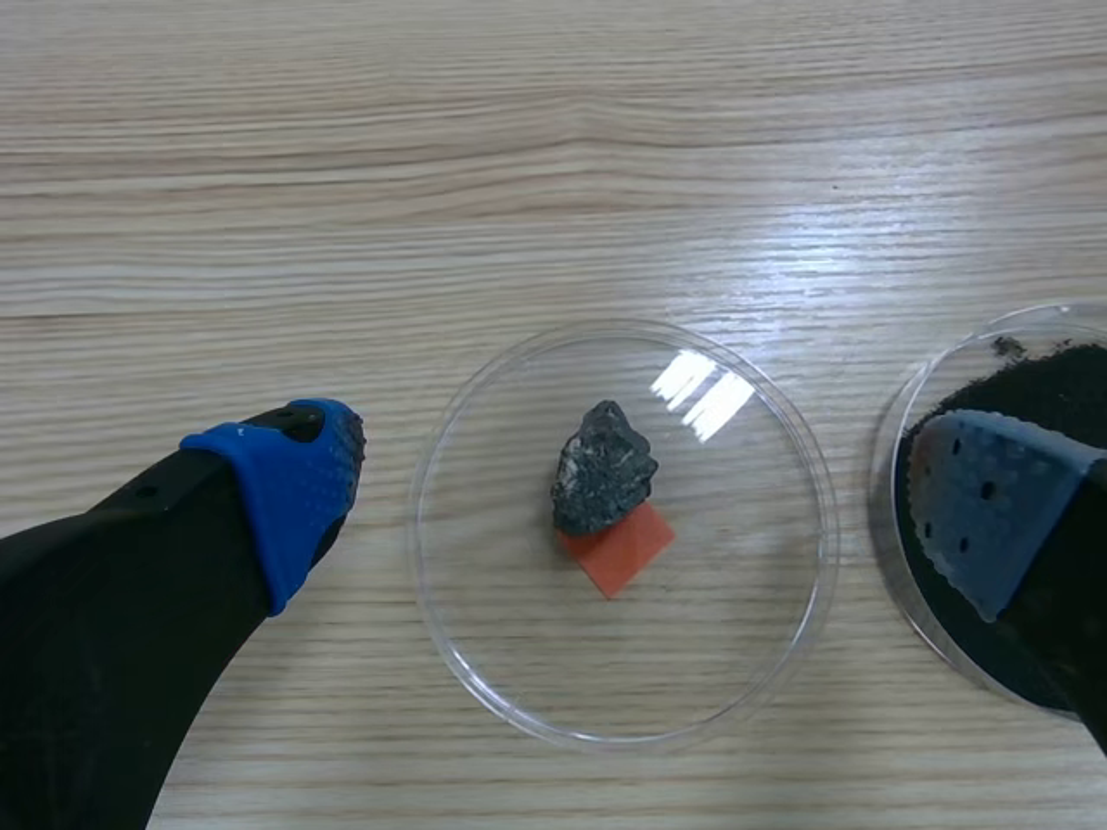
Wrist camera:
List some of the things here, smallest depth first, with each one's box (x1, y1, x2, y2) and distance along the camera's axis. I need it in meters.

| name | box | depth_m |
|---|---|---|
| dark gray rock | [552, 401, 659, 536] | 0.140 |
| clear petri dish | [870, 304, 1107, 716] | 0.148 |
| clear petri dish | [410, 322, 839, 750] | 0.150 |
| orange square | [557, 503, 675, 598] | 0.153 |
| black powder | [896, 346, 1107, 711] | 0.158 |
| black powder | [993, 335, 1026, 360] | 0.162 |

